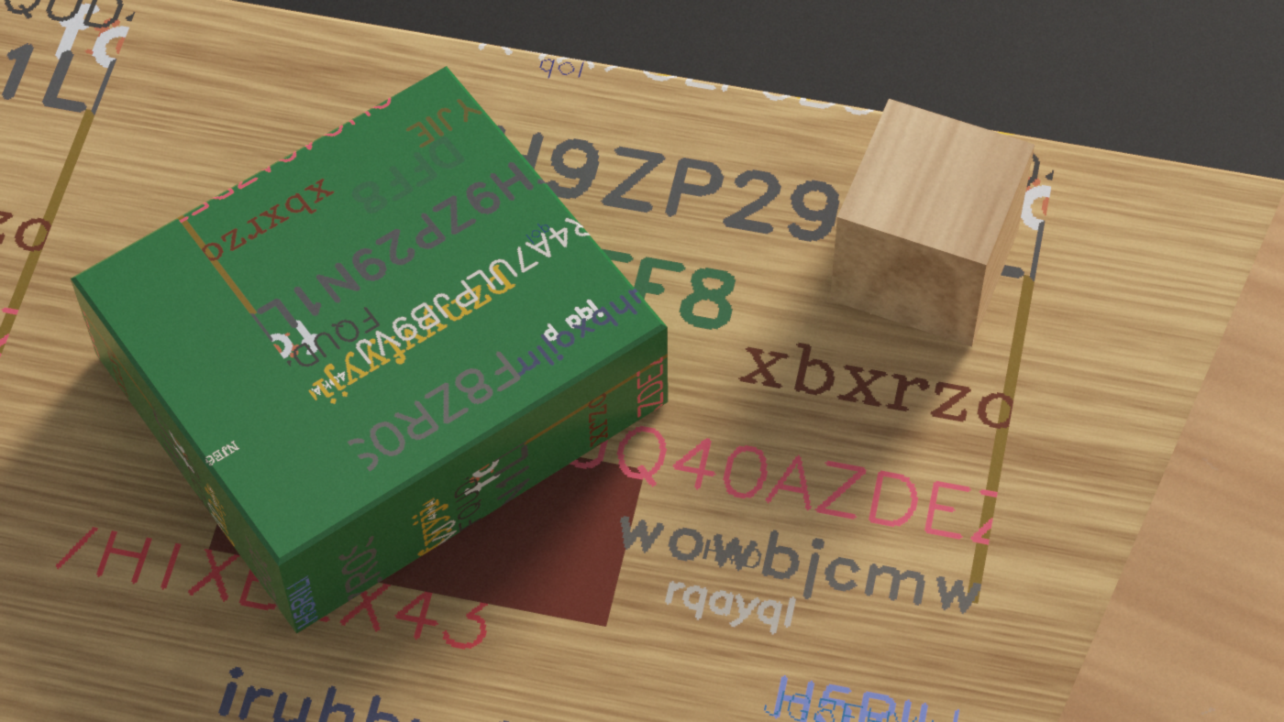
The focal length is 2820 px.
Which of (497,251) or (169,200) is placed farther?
(169,200)

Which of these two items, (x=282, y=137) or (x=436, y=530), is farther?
(x=282, y=137)

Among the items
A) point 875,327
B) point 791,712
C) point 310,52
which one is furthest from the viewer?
point 310,52

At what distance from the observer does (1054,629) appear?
0.502 meters

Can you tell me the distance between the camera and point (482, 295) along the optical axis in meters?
0.505

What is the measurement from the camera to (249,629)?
1.651 ft

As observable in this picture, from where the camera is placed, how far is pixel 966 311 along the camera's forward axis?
523 mm

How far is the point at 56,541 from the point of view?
0.513 metres

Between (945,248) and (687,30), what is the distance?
3.808 feet

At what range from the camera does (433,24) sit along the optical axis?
1661 mm

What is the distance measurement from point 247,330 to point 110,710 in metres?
0.071

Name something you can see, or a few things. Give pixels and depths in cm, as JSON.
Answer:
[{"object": "box", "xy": [374, 344], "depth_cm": 50.0}]

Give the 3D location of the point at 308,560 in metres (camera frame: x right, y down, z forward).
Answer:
(-0.057, 0.034, 0.484)

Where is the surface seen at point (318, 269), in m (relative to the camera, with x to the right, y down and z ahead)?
(-0.058, -0.016, 0.508)

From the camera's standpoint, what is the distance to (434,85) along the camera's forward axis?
1.737 feet

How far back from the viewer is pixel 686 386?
0.528 metres

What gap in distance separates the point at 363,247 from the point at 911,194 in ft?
0.329

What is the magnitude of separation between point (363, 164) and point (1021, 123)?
113.7 cm
